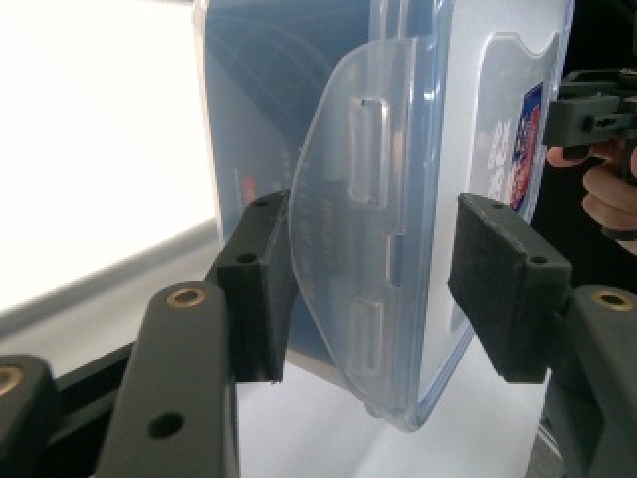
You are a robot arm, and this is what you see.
1. Give me the depth of the surface at (72, 243). Answer in millimetres.
roughly 344 millimeters
2. Which of the surface at (32, 303) and the surface at (430, 74) is the camera farther from?
the surface at (32, 303)
3. Of the surface at (626, 156) and the surface at (279, 164), which has the smaller depth?
the surface at (279, 164)
4. Which is closest to the camera between the surface at (148, 172) and the surface at (343, 160)?
the surface at (343, 160)
5. Please estimate how far the surface at (32, 303) lies from the surface at (72, 243). Answer in millimetres.
roughly 56 millimeters
6. Let me check the distance from the surface at (279, 164) to the surface at (626, 156). Answer in millimetres.
roughly 231 millimeters
